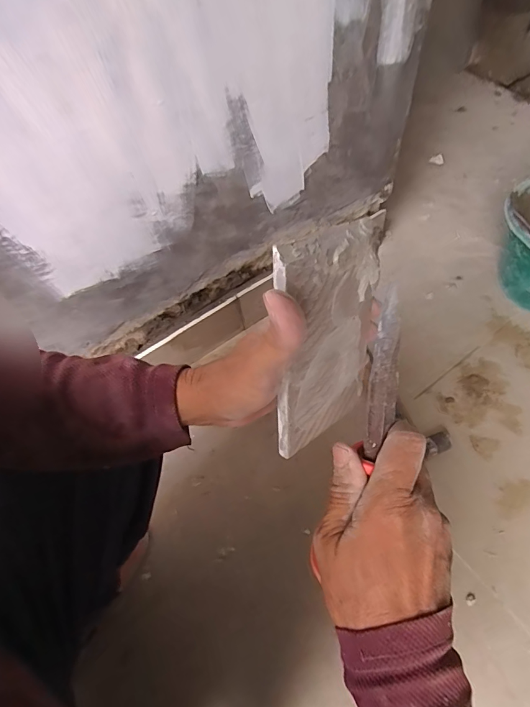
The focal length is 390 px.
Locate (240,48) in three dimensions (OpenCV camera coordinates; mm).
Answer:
(-23, -337, 490)

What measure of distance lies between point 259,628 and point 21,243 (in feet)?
1.975

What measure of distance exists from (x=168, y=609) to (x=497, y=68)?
1741mm

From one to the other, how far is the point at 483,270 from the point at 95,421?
2.935 ft

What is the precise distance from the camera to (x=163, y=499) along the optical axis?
640 millimetres

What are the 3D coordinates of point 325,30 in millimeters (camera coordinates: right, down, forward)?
(81, -397, 539)

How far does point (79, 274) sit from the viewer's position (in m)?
0.537

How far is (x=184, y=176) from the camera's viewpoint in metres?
0.546

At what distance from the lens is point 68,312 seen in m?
0.566

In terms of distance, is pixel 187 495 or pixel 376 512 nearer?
pixel 376 512

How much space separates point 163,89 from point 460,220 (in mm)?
789

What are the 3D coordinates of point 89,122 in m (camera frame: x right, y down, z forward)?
(-0.173, -0.226, 0.440)

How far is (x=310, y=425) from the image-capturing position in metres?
0.285

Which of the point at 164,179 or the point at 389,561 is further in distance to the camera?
the point at 164,179

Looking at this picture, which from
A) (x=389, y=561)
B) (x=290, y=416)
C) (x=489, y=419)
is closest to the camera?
(x=389, y=561)

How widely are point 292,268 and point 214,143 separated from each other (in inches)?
15.69

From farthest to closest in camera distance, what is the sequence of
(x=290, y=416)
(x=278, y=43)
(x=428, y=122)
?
(x=428, y=122) → (x=278, y=43) → (x=290, y=416)

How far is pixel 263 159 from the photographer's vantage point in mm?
601

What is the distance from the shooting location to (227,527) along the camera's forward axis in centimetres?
61.8

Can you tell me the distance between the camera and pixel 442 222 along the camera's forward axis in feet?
3.220

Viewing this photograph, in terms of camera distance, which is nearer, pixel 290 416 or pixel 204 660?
pixel 290 416

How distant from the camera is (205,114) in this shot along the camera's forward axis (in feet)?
1.680

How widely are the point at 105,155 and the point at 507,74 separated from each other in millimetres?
1444
